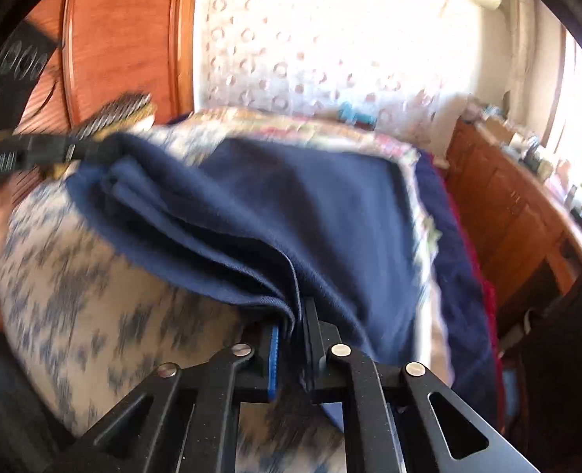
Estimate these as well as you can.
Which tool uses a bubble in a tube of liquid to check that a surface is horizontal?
A spirit level
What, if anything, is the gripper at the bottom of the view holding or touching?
It is touching a dark blue piece of cloth.
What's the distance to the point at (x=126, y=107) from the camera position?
roughly 14.8 inches
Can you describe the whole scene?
Dark blue fabric lies across a bed with a pale patterned cover, and part of it is lifted towards a black gripper on the left. Another black gripper reaches in from the bottom. Brown wooden furniture stands on both sides, with a pale spotted backdrop behind.
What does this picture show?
A black gripper works with a piece of dark blue cloth spread over a surface with a patterned cover.
